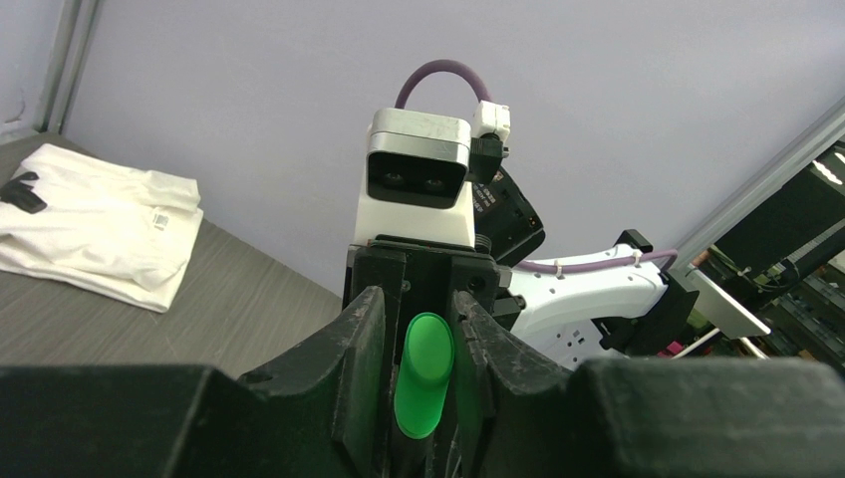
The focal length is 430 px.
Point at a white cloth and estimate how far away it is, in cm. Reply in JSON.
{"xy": [107, 243], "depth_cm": 56.5}
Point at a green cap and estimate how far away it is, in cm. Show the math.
Pixel: (429, 346)
Opposite edges: (411, 437), (436, 315)
Size in the image = √((436 − 411)² + (437 − 315)²) = 125 px
Physical size ≈ 4.1 cm
Distance = focal length × physical size / size in the image = 430 × 4.1 / 125 = 14.1 cm
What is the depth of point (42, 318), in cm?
47.4
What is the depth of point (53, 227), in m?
0.530
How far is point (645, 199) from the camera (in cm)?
74.1
